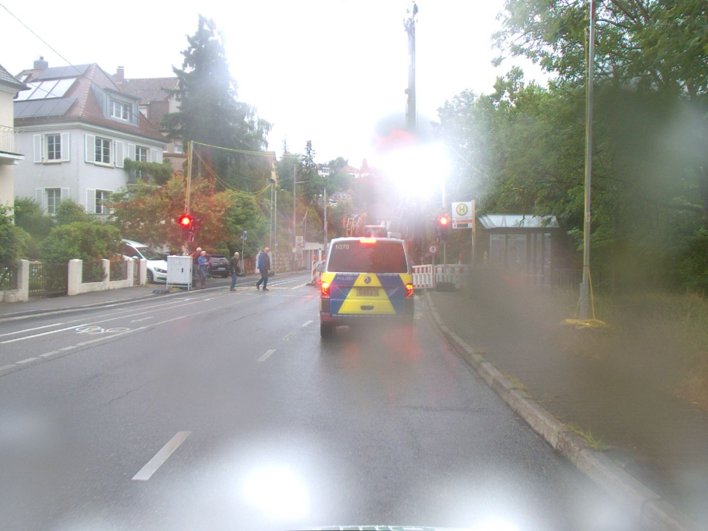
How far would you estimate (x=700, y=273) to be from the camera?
2060 cm

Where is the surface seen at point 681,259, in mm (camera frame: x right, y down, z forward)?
(9857, -155, 21679)

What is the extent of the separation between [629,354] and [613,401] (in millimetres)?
2807

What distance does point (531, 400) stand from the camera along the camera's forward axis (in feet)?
23.4

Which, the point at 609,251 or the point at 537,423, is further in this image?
the point at 609,251

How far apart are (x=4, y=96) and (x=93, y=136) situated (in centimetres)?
1139

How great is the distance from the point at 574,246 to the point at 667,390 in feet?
74.6

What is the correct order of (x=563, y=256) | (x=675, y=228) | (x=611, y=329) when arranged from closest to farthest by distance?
(x=611, y=329) < (x=675, y=228) < (x=563, y=256)

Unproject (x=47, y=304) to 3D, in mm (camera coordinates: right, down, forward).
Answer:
(-8565, 1036, 19813)

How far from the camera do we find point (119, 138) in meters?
44.2

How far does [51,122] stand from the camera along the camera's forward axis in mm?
40953

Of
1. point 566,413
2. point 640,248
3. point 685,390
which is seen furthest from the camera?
point 640,248

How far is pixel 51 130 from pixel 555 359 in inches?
1517

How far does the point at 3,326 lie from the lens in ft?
46.6

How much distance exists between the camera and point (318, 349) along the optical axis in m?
13.4

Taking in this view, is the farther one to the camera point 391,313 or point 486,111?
point 486,111

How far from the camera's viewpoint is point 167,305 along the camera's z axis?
2075 cm

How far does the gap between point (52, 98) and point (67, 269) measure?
74.1 feet

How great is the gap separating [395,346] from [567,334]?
3.09m

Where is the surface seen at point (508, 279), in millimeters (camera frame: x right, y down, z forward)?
(5568, 489, 25870)

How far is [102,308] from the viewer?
63.1ft

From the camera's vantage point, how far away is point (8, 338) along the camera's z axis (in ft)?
39.0
